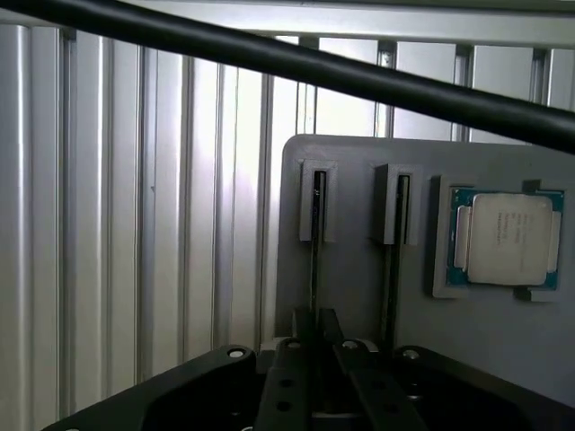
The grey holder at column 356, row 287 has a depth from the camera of seventeen centimetres.
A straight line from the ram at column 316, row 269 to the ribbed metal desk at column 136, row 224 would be ten centimetres long.
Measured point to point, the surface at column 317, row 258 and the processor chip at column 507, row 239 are nine centimetres apart.
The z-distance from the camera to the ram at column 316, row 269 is seventeen centimetres.
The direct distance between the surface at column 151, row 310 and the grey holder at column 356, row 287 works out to eleven centimetres.
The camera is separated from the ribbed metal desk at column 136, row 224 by eighteen centimetres.
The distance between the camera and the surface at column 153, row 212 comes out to eighteen centimetres.
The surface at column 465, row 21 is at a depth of eighteen centimetres.
